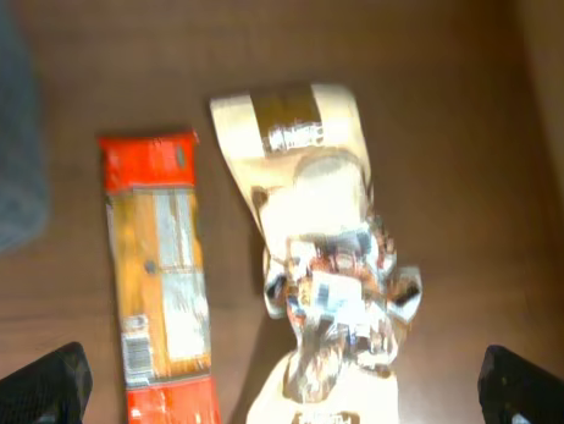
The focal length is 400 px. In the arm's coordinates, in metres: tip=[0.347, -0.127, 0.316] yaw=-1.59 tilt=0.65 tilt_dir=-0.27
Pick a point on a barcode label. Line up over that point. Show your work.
Barcode label: at (136, 342)
Where the gripper would land: (227, 314)
Gap right in the image ≈ -0.083 m
Gap up in the image ≈ -0.025 m
Image right, in the arm's axes = (cos(yaw), sin(yaw)) = (cos(-1.59), sin(-1.59)) = (-0.019, -1.000)
Image up, in the arm's axes = (-sin(yaw), cos(yaw)) = (1.000, -0.019)
Move = gap right × image right + gap up × image up = -0.083 × (-0.019, -1.000) + (-0.025) × (1.000, -0.019) = (-0.023, 0.083) m
New position = tip + move = (0.347, -0.127) + (-0.023, 0.083) = (0.324, -0.044) m
Length of the move = √((-0.023)² + 0.083²) = 0.086 m
Already lined up (within 0.02 m)? 0.086 ≥ 0.02, so no
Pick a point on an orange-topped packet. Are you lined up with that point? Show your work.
Orange-topped packet: at (149, 163)
Where the gripper would land: (227, 314)
Gap right in the image ≈ -0.082 m
Gap up in the image ≈ 0.145 m
Image right, in the arm's axes = (cos(yaw), sin(yaw)) = (cos(-1.59), sin(-1.59)) = (-0.019, -1.000)
Image up, in the arm's axes = (-sin(yaw), cos(yaw)) = (1.000, -0.019)
Move = gap right × image right + gap up × image up = -0.082 × (-0.019, -1.000) + 0.145 × (1.000, -0.019) = (0.147, 0.079) m
New position = tip + move = (0.347, -0.127) + (0.147, 0.079) = (0.494, -0.048) m
Length of the move = √(0.147² + 0.079²) = 0.167 m
Lined up (within 0.02 m)? 0.167 ≥ 0.02, so no
